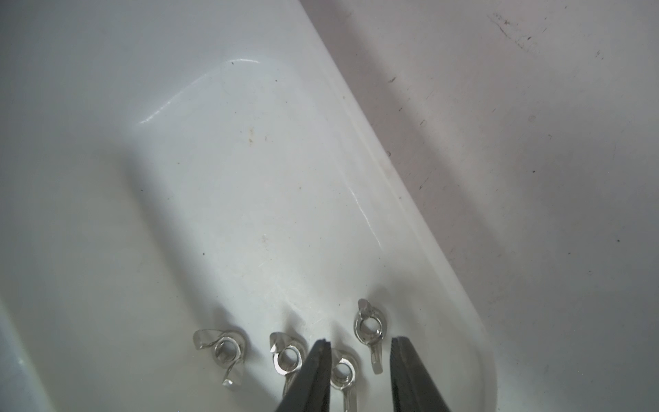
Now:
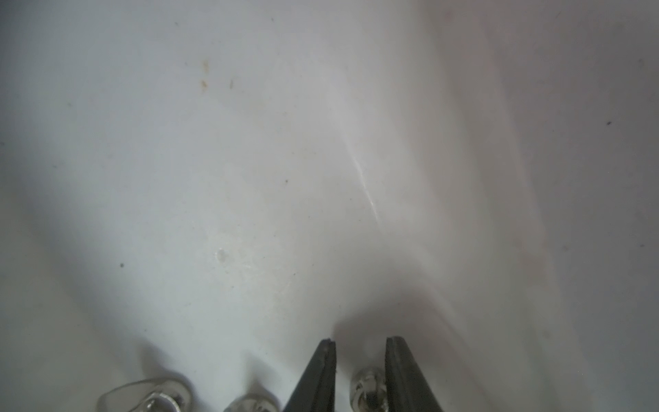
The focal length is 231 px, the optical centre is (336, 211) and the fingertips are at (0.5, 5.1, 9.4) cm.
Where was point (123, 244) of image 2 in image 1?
[204, 240]
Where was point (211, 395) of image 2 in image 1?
[259, 340]
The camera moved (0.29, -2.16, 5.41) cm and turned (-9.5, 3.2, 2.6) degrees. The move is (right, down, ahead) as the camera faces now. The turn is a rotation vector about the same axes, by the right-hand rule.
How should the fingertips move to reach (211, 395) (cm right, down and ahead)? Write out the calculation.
In image 1: (259, 340)
Lens distortion: small
Without the rotation = (259, 340) rotated by (9.5, -3.2, -2.6) degrees = (256, 299)
Disparity in y = 299 − 395 = -96 px
Pixels from centre = 299 − 211 = 88 px
Depth = (focal length × move down − pixels from centre × move ahead) ÷ disparity = (231 × (-2.16) − 88 × 5.41) ÷ (-96) = (-498.96 − 476.08) ÷ (-96) = -975.04 ÷ (-96) = 10.2 cm
Right of the camera ≈ -5.6 cm
Down from the camera ≈ 7.6 cm
From the fingertips = (right, down, depth) − fingertips = (-5.6, 7.6, 10.2) − (0.5, 5.1, 9.4) = (-6.1, 2.5, 0.8) cm
Is that point where the fingertips would close? no
